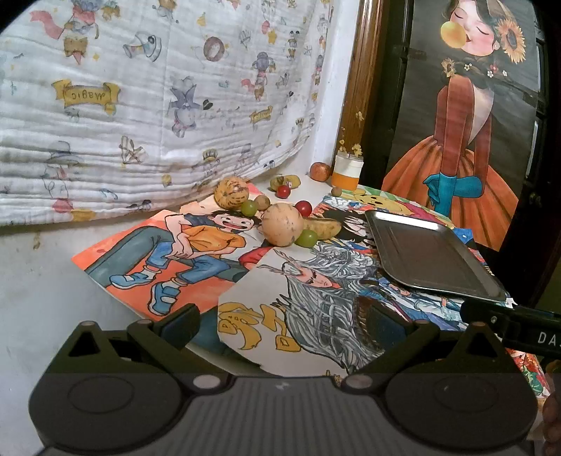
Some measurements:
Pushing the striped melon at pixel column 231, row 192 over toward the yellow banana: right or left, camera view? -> right
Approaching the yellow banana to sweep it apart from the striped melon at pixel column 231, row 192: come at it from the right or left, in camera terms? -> left
